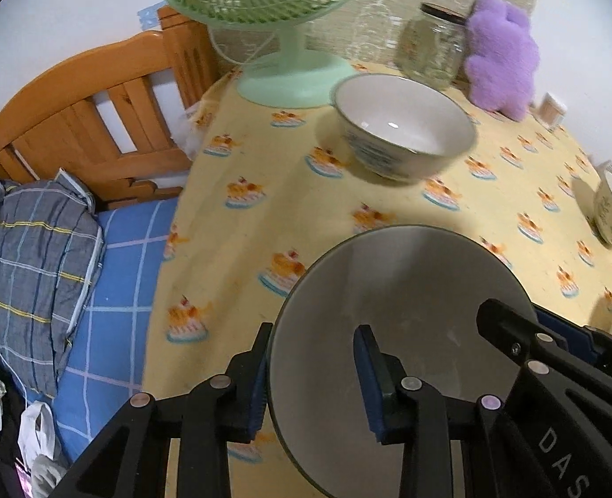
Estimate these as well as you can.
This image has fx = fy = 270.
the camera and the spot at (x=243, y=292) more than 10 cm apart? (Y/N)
Y
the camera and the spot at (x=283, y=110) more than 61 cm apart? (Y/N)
N
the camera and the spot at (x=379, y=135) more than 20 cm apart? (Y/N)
Y
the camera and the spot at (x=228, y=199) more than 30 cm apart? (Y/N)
N
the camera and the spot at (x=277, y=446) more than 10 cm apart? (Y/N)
Y
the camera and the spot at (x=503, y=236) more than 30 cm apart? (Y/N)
N
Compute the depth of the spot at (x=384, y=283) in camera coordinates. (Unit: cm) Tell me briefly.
Its depth is about 12.7 cm.
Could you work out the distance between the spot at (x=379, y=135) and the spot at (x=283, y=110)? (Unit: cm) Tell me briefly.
It comes to 12.4 cm.
